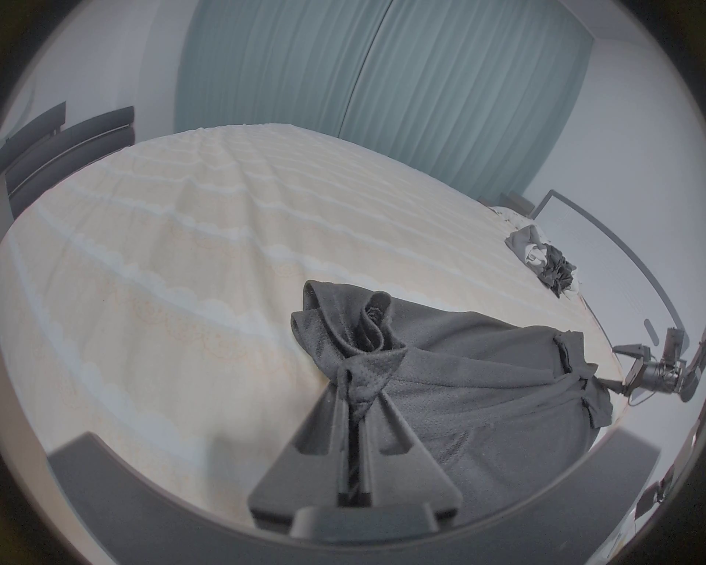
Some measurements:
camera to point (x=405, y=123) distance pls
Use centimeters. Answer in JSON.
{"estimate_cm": 112.4}
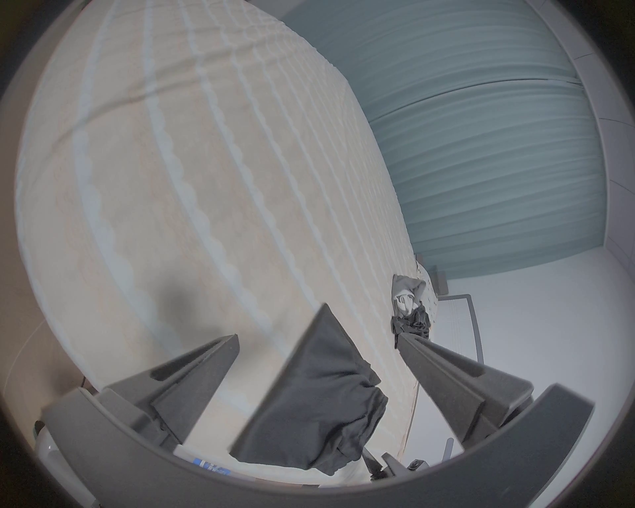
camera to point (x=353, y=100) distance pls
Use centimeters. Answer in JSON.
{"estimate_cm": 80.7}
